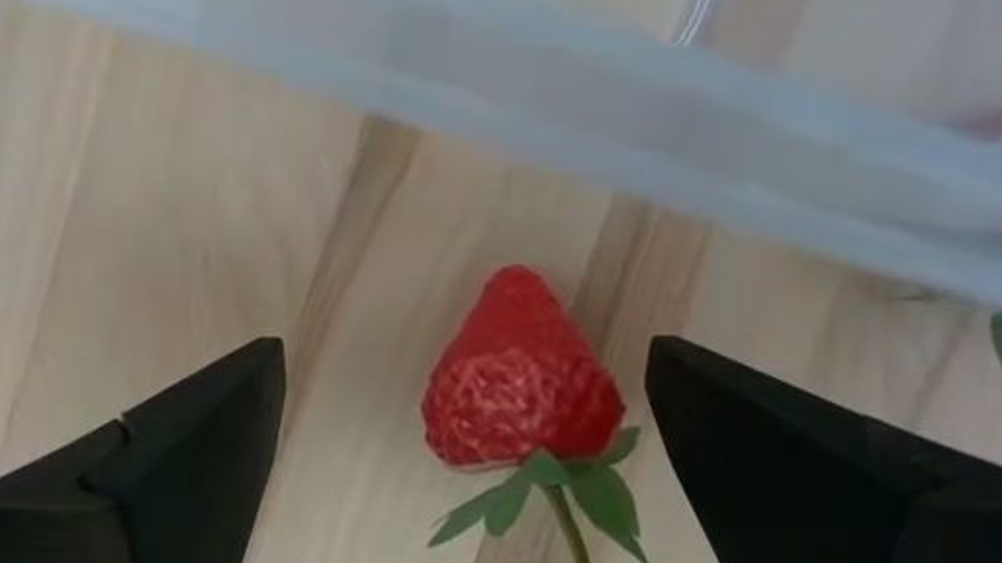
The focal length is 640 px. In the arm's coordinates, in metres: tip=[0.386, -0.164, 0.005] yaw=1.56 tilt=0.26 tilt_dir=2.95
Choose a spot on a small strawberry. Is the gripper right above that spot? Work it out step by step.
Small strawberry: at (523, 409)
Spot straight below the gripper: (472, 370)
Gap right in the picture ≈ 0.006 m
Gap up in the picture ≈ -0.002 m
Picture right, in the arm's axes = (cos(yaw), sin(yaw)) = (cos(1.56), sin(1.56)) = (0.011, 1.000)
Picture up, in the arm's axes = (-sin(yaw), cos(yaw)) = (-1.000, 0.011)
Move = gap right × picture right + gap up × picture up = 0.006 × (0.011, 1.000) + (-0.002) × (-1.000, 0.011) = (0.002, 0.006) m
Goal = tip + move = (0.386, -0.164) + (0.002, 0.006) = (0.388, -0.158) m
Distance to move = √(0.002² + 0.006²) = 0.006 m
Lined up (within 0.02 m)? 0.006 < 0.02, so yes
